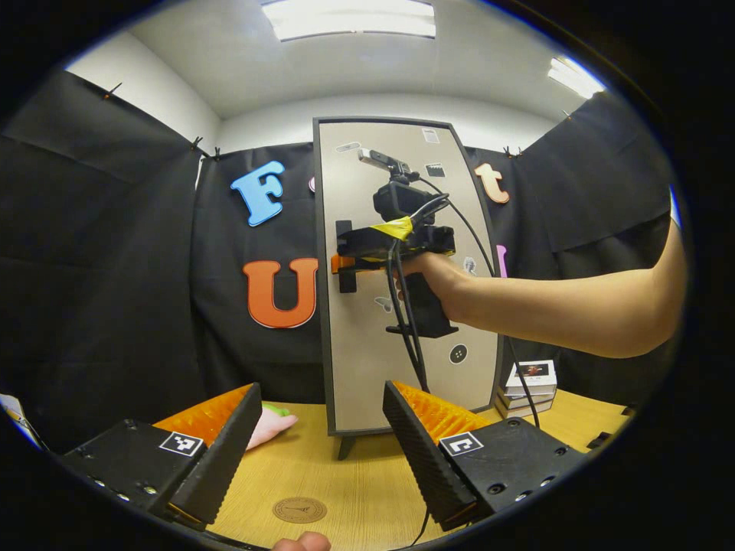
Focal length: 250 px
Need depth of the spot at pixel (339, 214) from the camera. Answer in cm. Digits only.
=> 44.2
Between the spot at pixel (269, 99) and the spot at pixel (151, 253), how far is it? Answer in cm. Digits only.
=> 154.8
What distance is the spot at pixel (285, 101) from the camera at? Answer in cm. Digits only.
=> 130.3
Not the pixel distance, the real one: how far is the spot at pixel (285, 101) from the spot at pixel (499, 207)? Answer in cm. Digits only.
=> 164.9
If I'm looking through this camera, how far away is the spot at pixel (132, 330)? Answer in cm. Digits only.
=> 49.6
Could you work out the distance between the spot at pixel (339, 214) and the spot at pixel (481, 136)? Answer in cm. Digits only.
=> 145.1
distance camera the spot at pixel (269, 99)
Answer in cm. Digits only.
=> 124.8
